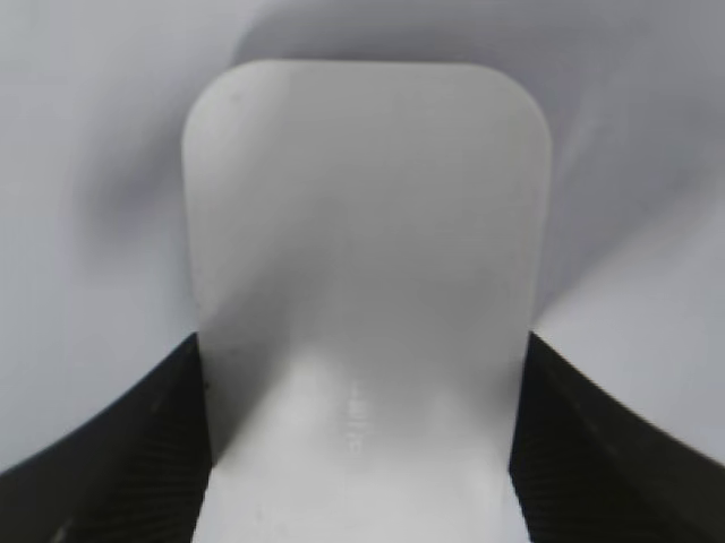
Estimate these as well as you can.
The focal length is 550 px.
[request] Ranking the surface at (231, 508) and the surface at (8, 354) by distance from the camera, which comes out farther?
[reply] The surface at (8, 354)
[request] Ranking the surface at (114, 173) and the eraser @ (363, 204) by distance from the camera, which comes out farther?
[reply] The surface at (114, 173)
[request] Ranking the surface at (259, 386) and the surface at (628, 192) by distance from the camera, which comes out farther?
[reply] The surface at (628, 192)
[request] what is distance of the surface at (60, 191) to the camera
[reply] 5.4 inches
